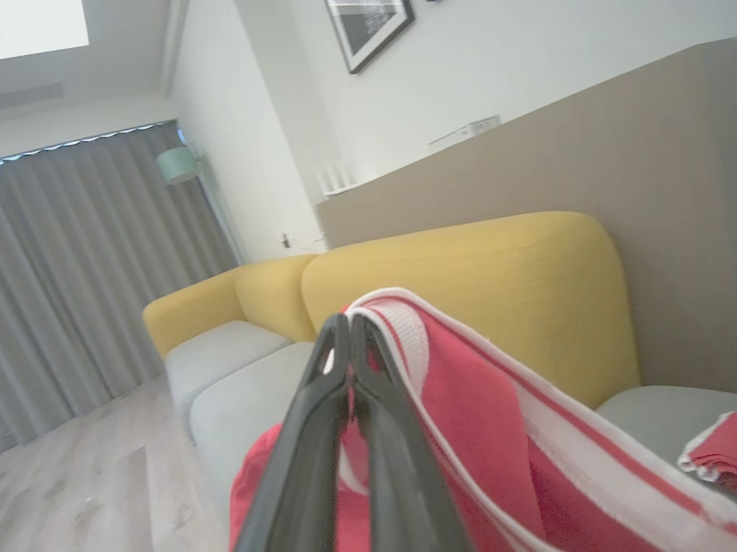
Input: Is the spot at (20, 400) or the spot at (226, 355) the nearer one? Format: JSON
Output: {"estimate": "spot at (226, 355)"}
Input: How far is the spot at (143, 34) from me, looking through this camera, in centimeters? Format: JSON
Output: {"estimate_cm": 259}
Input: please estimate depth for the wood floor at (86, 475)
Report lengths in centimeters. Format: JSON
Output: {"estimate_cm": 182}
Input: farther from camera: the spot at (213, 448) or the spot at (6, 319)? Format: JSON
Output: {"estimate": "spot at (6, 319)"}
Input: Tell me which of the spot at (120, 121) and the spot at (601, 185) is more distant from the lens. Format: JSON
Output: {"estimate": "spot at (120, 121)"}
Input: How far off is the spot at (20, 400) from the wood floor at (86, 475), in centimeters? Format: JSON
Output: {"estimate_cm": 153}
